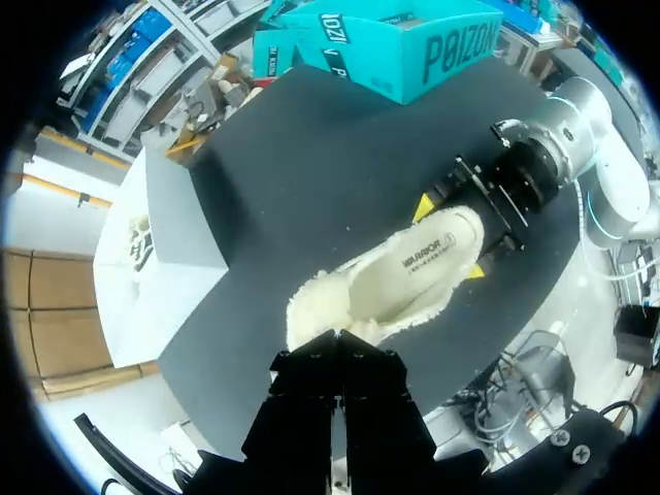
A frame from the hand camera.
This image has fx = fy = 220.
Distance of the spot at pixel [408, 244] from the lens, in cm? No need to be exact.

Roughly 25 cm from the viewpoint.

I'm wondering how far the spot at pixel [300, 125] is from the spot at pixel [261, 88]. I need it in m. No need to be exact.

1.20 m or so.

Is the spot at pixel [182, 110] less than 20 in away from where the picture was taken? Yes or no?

No.

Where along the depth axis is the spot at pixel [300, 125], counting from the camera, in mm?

Roughly 333 mm from the viewpoint.

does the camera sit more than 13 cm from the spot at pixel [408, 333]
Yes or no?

Yes.

